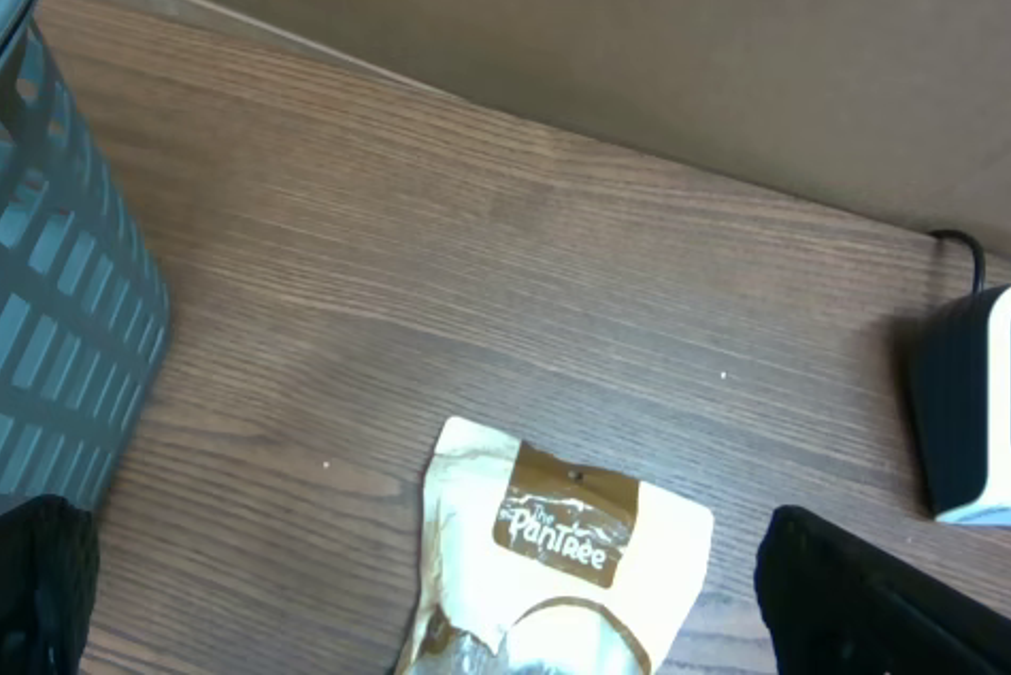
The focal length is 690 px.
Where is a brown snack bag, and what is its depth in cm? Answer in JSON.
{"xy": [567, 548], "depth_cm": 35.7}
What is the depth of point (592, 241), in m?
0.446
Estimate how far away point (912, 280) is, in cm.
43.9
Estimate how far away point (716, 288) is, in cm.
43.5
